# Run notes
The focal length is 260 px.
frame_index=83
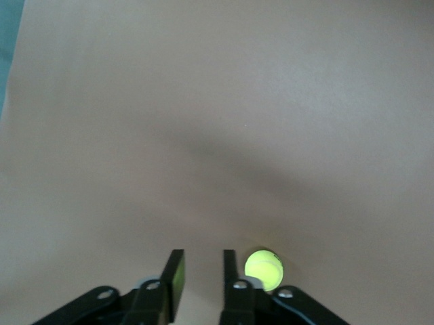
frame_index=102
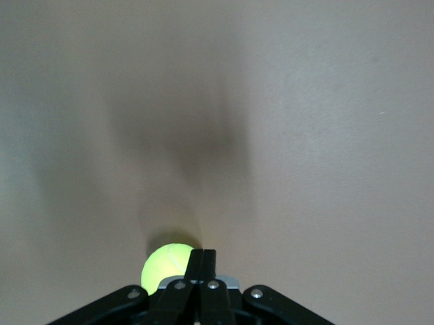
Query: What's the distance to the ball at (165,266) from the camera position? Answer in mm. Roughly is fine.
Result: 253
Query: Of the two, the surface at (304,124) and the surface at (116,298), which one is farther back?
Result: surface at (304,124)
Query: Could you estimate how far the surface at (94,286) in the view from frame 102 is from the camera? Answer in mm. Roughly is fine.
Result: 322
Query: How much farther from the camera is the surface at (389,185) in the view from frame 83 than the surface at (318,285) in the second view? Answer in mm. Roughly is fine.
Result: 123
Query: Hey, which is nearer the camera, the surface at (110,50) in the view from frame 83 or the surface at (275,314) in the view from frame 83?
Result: surface at (275,314) in the view from frame 83
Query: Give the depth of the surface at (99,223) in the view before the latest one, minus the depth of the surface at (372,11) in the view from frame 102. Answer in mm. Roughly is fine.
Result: 339
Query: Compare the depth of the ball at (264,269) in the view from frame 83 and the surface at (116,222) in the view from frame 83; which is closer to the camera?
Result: ball at (264,269) in the view from frame 83
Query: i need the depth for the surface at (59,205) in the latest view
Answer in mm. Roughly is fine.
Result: 298
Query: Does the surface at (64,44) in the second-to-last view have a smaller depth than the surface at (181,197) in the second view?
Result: No.
